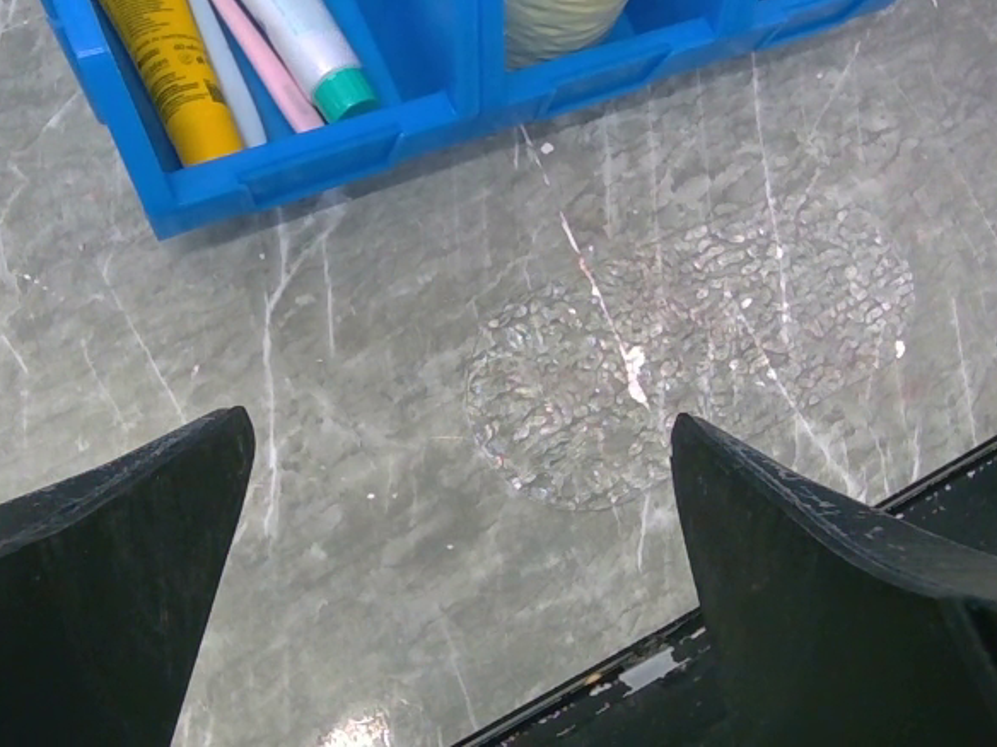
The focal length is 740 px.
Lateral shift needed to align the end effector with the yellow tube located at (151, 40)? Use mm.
150 mm to the left
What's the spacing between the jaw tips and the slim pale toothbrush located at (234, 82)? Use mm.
277 mm
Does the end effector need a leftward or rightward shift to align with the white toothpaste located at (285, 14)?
Left
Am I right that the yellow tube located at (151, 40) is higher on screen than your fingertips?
Yes
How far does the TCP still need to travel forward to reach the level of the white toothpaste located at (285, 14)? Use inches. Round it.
10 in
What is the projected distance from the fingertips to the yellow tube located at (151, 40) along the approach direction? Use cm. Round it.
24 cm
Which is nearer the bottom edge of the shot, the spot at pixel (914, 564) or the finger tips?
The spot at pixel (914, 564)
